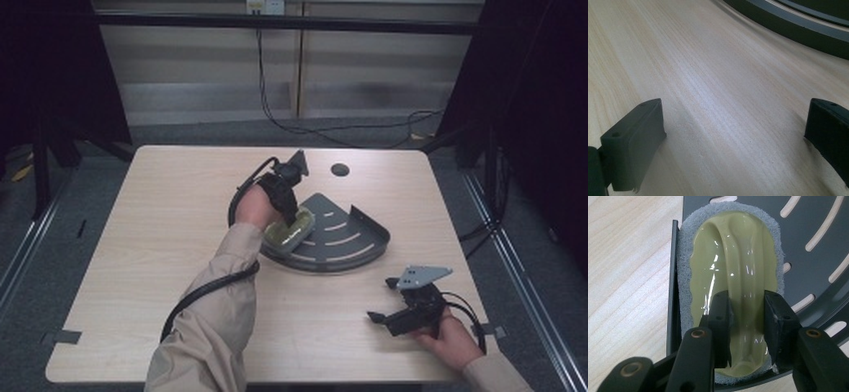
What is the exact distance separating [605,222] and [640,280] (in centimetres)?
5.4

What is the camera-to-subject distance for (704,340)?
2.67 inches

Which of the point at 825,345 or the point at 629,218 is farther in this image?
the point at 629,218

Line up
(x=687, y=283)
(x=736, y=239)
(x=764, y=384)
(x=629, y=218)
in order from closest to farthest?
(x=736, y=239) < (x=687, y=283) < (x=629, y=218) < (x=764, y=384)

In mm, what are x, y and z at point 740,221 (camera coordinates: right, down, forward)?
(12, -41, 99)

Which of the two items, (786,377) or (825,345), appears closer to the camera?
(825,345)

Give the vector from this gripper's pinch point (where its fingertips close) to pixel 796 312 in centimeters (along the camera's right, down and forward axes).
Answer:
(6.0, 1.2, 5.9)

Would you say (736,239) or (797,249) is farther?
(797,249)

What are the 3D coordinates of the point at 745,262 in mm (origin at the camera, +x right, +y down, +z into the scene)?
(15, -17, 96)

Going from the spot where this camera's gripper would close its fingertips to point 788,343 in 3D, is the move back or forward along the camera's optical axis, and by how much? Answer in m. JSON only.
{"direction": "back", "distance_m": 0.036}

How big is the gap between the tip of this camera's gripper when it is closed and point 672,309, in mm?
46

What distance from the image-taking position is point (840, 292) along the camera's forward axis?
170 mm

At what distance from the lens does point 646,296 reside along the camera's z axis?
160 millimetres

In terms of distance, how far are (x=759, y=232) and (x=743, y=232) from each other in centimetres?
1.0

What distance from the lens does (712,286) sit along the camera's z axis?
0.10m

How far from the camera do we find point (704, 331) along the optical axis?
0.237 ft

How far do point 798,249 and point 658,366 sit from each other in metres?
0.16

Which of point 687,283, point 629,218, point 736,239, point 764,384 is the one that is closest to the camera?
point 736,239

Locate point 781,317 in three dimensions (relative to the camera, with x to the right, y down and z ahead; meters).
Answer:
(0.028, 0.010, 0.075)

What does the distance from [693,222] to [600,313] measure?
0.12 m

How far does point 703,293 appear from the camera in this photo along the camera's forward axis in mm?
109

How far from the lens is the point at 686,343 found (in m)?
0.07

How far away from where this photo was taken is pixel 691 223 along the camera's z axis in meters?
0.12

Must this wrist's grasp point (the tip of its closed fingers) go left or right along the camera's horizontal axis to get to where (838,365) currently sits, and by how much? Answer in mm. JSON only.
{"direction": "right", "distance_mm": 20}

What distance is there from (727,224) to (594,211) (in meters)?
0.12

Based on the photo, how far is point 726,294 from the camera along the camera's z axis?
96 mm
